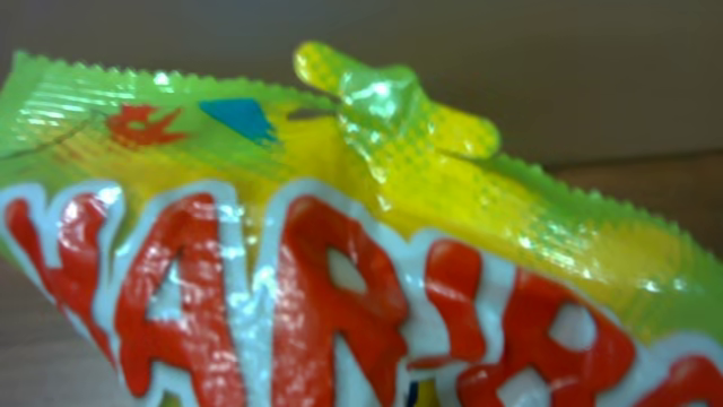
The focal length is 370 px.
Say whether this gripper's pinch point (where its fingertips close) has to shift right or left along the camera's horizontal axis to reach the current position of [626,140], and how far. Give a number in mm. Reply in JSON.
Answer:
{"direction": "right", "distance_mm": 206}

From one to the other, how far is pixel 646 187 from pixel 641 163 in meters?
0.02

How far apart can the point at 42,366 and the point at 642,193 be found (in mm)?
430

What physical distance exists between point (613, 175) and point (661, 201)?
1.36 inches

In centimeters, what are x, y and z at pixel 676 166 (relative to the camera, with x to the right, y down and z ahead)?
(24.0, -2.7, 27.4)

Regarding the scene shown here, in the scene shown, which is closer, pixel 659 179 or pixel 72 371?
pixel 72 371

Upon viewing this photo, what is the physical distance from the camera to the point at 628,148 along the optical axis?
276mm

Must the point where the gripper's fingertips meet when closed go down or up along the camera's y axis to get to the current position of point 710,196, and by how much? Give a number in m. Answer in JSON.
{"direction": "up", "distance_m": 0.039}

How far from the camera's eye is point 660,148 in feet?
0.90

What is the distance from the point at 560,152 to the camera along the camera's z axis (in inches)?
10.97

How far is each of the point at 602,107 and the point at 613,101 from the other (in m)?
0.01

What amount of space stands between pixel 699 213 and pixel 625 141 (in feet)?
0.23

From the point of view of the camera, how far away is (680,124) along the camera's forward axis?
28.0 centimetres

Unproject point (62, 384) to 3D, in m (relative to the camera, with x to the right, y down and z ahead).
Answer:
(-0.188, 0.116, 0.230)

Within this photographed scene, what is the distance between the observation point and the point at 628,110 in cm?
29.0

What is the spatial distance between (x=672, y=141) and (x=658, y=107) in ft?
0.11

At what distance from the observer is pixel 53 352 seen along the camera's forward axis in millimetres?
241

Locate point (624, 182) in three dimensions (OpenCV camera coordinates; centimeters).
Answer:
(19.8, -1.5, 27.1)

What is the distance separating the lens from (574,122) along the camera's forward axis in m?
0.29

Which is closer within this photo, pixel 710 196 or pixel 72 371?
pixel 72 371

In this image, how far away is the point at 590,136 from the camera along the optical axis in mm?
282

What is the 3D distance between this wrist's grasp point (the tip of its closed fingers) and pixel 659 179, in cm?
29.0

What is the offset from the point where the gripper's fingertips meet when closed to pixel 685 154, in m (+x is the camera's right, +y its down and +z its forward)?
(0.250, -0.071, 0.182)

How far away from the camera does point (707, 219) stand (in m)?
0.25
